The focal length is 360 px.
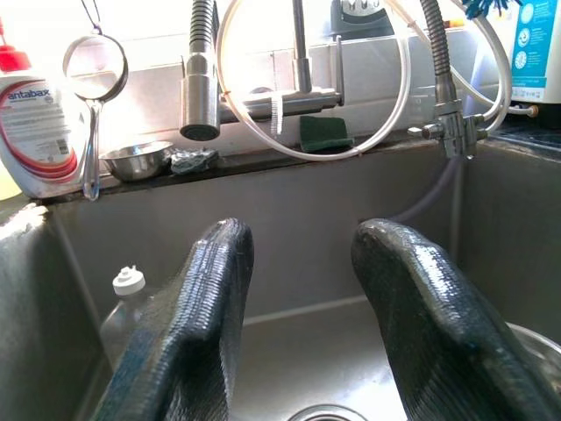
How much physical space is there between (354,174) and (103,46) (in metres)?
0.346

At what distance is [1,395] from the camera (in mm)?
301

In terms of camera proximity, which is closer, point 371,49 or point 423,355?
point 423,355

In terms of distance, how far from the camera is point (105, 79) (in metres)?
0.427

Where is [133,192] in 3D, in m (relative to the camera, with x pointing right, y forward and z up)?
(-0.180, 0.426, 0.021)

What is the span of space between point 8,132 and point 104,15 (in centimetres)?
18.3

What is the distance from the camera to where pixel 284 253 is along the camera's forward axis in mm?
485

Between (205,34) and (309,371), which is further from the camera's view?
(309,371)

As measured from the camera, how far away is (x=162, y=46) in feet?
1.681

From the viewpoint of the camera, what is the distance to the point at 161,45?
512mm

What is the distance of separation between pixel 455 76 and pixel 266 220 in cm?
29.0

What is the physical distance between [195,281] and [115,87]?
0.430 meters

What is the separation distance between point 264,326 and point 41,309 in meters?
0.271

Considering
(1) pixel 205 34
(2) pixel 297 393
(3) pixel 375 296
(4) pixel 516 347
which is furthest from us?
(2) pixel 297 393

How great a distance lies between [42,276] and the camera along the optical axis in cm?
38.2

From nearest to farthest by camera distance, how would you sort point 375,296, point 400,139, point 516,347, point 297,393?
point 516,347 < point 375,296 < point 297,393 < point 400,139

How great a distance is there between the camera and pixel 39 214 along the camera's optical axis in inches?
15.63

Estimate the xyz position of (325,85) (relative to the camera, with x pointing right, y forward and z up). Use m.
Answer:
(0.057, 0.476, 0.167)

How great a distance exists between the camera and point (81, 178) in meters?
0.419

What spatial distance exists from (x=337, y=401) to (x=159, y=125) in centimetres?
40.5

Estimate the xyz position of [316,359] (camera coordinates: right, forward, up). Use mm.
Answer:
(42, 446, -188)

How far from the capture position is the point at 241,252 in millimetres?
83

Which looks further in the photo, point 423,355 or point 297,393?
point 297,393
